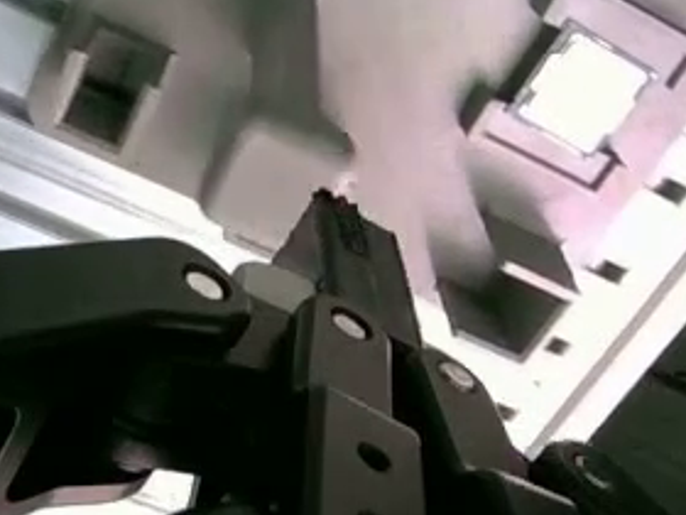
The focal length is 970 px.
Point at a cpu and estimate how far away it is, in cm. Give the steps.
Location: (581, 87)
Endpoints: (552, 134), (609, 48)
Apparent span = √((609 − 552)² + (134 − 48)²) = 103 px
Actual span ≈ 3.4 cm
Depth = focal length × actual span ÷ apparent span = 970 × 3.4 ÷ 103 = 32.0 cm
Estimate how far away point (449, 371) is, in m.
0.131
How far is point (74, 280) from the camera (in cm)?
10.8
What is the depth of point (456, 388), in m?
0.129
